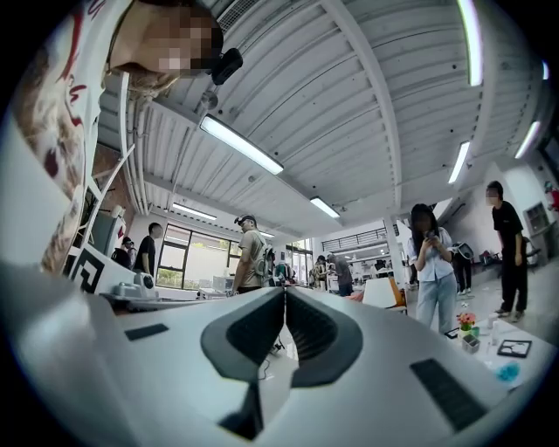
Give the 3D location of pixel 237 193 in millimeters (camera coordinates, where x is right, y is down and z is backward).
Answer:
(-1142, -704, -3036)

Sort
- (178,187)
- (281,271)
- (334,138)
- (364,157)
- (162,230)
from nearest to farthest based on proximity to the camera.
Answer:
(334,138)
(364,157)
(178,187)
(162,230)
(281,271)

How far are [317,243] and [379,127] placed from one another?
4.686 meters

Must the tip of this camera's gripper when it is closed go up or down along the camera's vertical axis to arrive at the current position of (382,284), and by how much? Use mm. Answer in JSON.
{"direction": "down", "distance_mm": 329}

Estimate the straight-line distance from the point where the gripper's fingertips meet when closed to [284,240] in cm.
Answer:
525.2

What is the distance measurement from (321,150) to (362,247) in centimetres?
331.2

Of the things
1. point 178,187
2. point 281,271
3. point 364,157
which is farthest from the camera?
point 281,271

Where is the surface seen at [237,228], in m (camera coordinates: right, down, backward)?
(-1.934, 0.246, -5.200)

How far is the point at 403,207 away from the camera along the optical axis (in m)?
3.263

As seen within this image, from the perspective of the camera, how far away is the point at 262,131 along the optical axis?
5.427ft

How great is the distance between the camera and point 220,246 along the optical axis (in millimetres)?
5151

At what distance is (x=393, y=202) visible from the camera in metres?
3.325

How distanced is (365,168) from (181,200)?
4630 mm

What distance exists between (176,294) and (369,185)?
647.5 centimetres

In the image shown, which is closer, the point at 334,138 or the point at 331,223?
the point at 334,138

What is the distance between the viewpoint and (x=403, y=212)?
10.694ft

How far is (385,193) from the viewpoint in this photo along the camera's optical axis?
9.635 ft

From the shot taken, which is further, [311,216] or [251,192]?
[311,216]

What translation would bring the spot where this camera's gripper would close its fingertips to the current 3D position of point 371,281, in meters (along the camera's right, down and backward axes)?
(0.562, 0.324, -0.594)

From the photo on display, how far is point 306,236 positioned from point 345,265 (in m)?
2.249

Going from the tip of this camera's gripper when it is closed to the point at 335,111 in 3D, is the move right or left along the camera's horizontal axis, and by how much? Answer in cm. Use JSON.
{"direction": "right", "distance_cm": 68.2}

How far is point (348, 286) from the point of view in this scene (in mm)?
2838

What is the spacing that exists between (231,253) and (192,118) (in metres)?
5.062

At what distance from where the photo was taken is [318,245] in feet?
17.916

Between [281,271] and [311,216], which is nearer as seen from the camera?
[311,216]

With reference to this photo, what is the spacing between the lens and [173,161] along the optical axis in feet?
6.447

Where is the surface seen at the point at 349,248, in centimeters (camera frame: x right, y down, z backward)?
(218.1, 86.8, -405.1)
